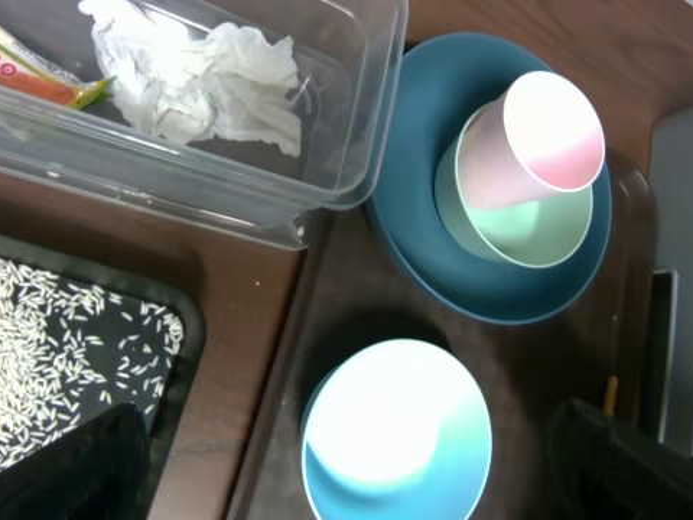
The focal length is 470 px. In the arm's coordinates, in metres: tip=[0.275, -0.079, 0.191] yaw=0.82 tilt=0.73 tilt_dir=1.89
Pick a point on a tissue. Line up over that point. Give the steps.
Tissue: pixel (199, 88)
Going straight down, the gripper lands at: (210, 368)
Error right in the image ~ -0.019 m
Error up in the image ~ 0.158 m
Image right, in the arm's axes = (cos(yaw), sin(yaw)) = (cos(0.82), sin(0.82)) = (0.682, 0.731)
Image up, in the arm's axes = (-sin(yaw), cos(yaw)) = (-0.731, 0.682)
Move = error right * image right + error up * image up = -0.019 * (0.682, 0.731) + 0.158 * (-0.731, 0.682) = (-0.128, 0.094) m
New position = tip + move = (0.275, -0.079) + (-0.128, 0.094) = (0.147, 0.015) m
Length of the move = sqrt((-0.128)**2 + 0.094**2) = 0.159 m
Lined up before moving (within 0.02 m)? 0.159 >= 0.02, so no
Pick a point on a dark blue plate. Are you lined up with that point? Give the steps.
Dark blue plate: pixel (465, 65)
Going straight down, the gripper lands at: (210, 368)
Error right in the image ~ 0.164 m
Error up in the image ~ 0.216 m
Image right, in the arm's axes = (cos(yaw), sin(yaw)) = (cos(0.82), sin(0.82)) = (0.682, 0.731)
Image up, in the arm's axes = (-sin(yaw), cos(yaw)) = (-0.731, 0.682)
Move = error right * image right + error up * image up = 0.164 * (0.682, 0.731) + 0.216 * (-0.731, 0.682) = (-0.046, 0.267) m
New position = tip + move = (0.275, -0.079) + (-0.046, 0.267) = (0.229, 0.188) m
Length of the move = sqrt((-0.046)**2 + 0.267**2) = 0.271 m
Lined up (within 0.02 m)? 0.271 >= 0.02, so no
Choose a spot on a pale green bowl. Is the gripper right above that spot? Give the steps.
Pale green bowl: pixel (530, 236)
Going straight down, the gripper lands at: (210, 368)
Error right in the image ~ 0.221 m
Error up in the image ~ 0.094 m
Image right, in the arm's axes = (cos(yaw), sin(yaw)) = (cos(0.82), sin(0.82)) = (0.682, 0.731)
Image up, in the arm's axes = (-sin(yaw), cos(yaw)) = (-0.731, 0.682)
Move = error right * image right + error up * image up = 0.221 * (0.682, 0.731) + 0.094 * (-0.731, 0.682) = (0.082, 0.226) m
New position = tip + move = (0.275, -0.079) + (0.082, 0.226) = (0.357, 0.147) m
Length of the move = sqrt(0.082**2 + 0.226**2) = 0.240 m
Lined up (within 0.02 m)? 0.240 >= 0.02, so no
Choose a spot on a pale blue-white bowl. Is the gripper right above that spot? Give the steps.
Pale blue-white bowl: pixel (397, 434)
Going straight down, the gripper lands at: (210, 368)
Error right in the image ~ 0.121 m
Error up in the image ~ -0.043 m
Image right, in the arm's axes = (cos(yaw), sin(yaw)) = (cos(0.82), sin(0.82)) = (0.682, 0.731)
Image up, in the arm's axes = (-sin(yaw), cos(yaw)) = (-0.731, 0.682)
Move = error right * image right + error up * image up = 0.121 * (0.682, 0.731) + (-0.043) * (-0.731, 0.682) = (0.114, 0.059) m
New position = tip + move = (0.275, -0.079) + (0.114, 0.059) = (0.389, -0.020) m
Length of the move = sqrt(0.114**2 + 0.059**2) = 0.128 m
Lined up (within 0.02 m)? 0.128 >= 0.02, so no
